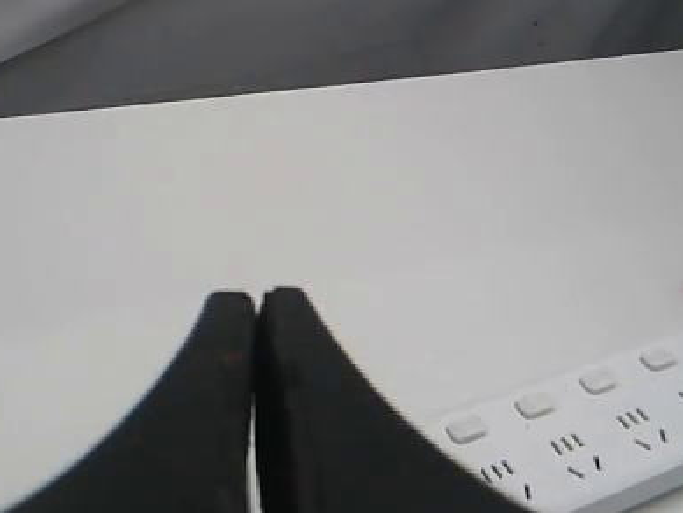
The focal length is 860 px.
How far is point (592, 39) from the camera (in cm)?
118.2
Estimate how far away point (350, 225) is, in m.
0.61
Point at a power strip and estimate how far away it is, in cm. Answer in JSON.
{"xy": [617, 433], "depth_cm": 43.7}
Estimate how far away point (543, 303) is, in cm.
55.3
